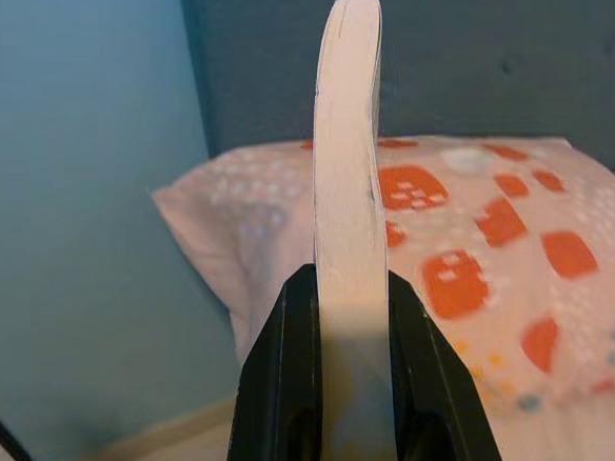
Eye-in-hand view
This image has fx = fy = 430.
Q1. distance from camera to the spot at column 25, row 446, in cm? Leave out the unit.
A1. 76.5

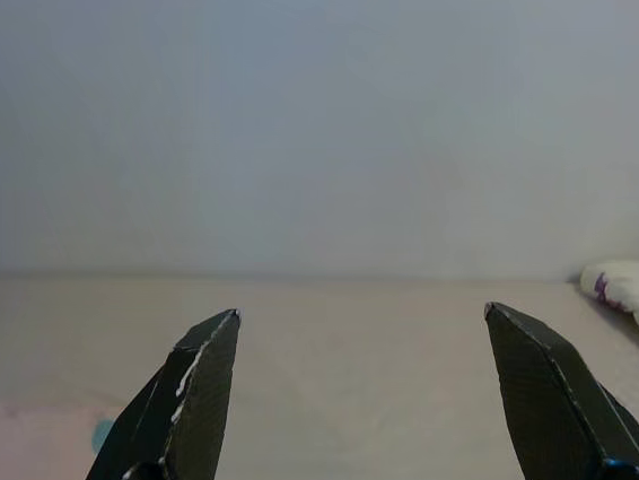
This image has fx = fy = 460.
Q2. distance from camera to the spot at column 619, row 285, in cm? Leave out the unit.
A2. 89.9

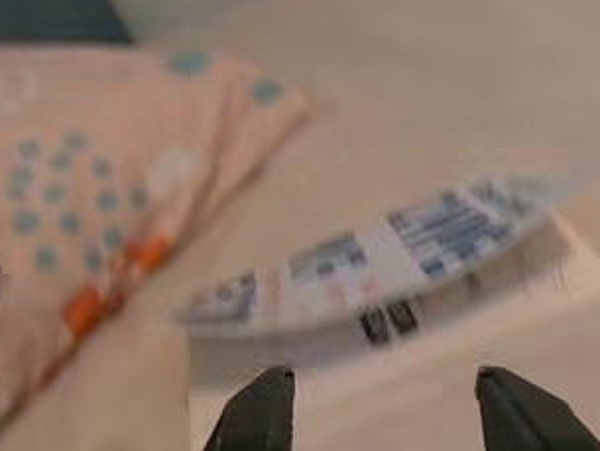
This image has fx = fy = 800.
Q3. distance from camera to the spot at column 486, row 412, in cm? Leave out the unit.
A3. 10.6

